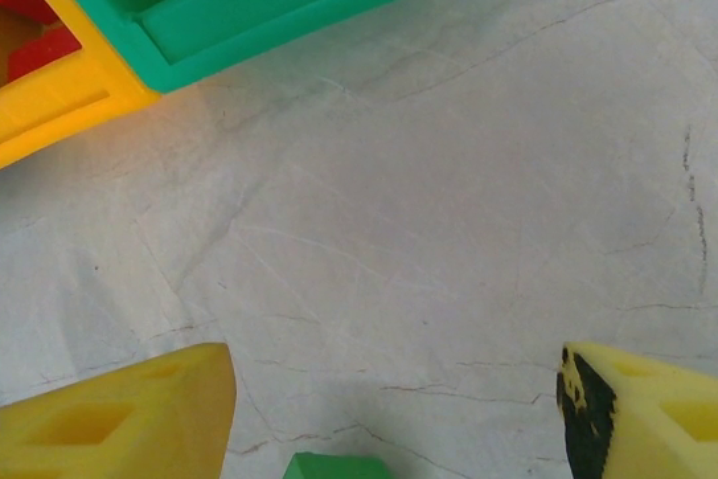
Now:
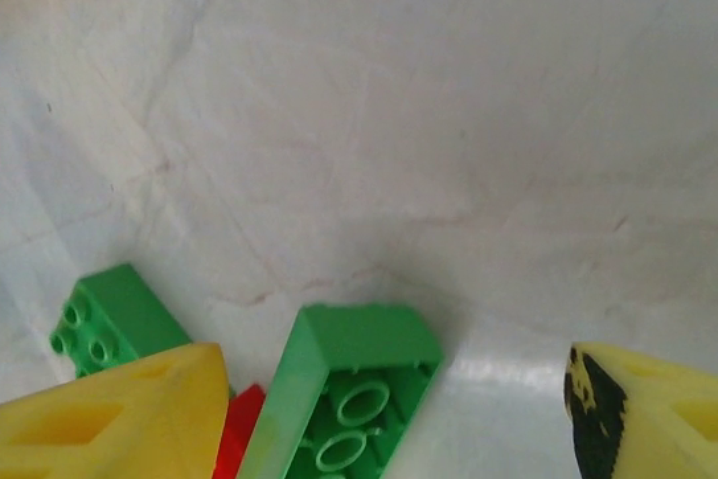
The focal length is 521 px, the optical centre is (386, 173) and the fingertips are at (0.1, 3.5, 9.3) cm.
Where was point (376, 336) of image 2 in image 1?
out of view
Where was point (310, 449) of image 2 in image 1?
out of view
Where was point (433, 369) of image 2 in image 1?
out of view
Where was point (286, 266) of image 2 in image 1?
[280, 419]
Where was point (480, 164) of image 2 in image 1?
[437, 346]
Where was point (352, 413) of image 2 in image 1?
out of view
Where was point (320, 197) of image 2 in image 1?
[315, 363]
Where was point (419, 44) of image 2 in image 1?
[398, 254]
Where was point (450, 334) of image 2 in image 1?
out of view
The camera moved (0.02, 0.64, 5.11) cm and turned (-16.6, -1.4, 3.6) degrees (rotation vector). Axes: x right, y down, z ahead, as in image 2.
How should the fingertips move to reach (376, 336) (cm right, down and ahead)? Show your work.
Match in image 1: out of view, so can't triangulate
Depth by eye ≈ 12.0 cm
Right of the camera = (x - centre x) * depth / focal length = (376 - 386) * 12.0 / 521 = -0.2 cm
Down from the camera = (y - centre y) * depth / focal length = (336 - 173) * 12.0 / 521 = 3.8 cm
From the fingertips = (right, down, depth) - fingertips = (-0.2, 3.8, 12.0) - (0.1, 3.5, 9.3) = (-0.3, 0.3, 2.7) cm
Is that point where the fingertips would close? no
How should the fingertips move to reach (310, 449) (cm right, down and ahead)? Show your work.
Match in image 1: out of view, so can't triangulate
Depth by eye ≈ 12.3 cm
Right of the camera = (x - centre x) * depth / focal length = (310 - 386) * 12.3 / 521 = -1.8 cm
Down from the camera = (y - centre y) * depth / focal length = (449 - 173) * 12.3 / 521 = 6.5 cm
From the fingertips = (right, down, depth) - fingertips = (-1.8, 6.5, 12.3) - (0.1, 3.5, 9.3) = (-1.9, 3.0, 3.0) cm
Is that point where the fingertips would close? no
